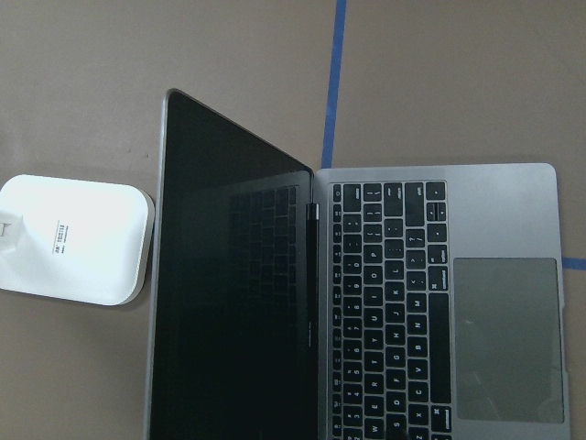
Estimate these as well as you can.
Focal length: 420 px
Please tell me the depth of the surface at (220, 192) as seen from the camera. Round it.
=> 10 inches
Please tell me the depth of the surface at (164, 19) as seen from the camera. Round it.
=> 18 inches
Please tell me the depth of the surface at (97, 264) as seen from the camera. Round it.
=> 17 inches
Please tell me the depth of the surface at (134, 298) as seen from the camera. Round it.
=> 17 inches
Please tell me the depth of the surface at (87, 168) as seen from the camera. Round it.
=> 18 inches
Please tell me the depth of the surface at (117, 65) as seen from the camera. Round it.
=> 18 inches
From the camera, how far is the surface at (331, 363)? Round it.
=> 15 inches
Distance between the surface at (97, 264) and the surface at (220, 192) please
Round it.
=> 9 inches
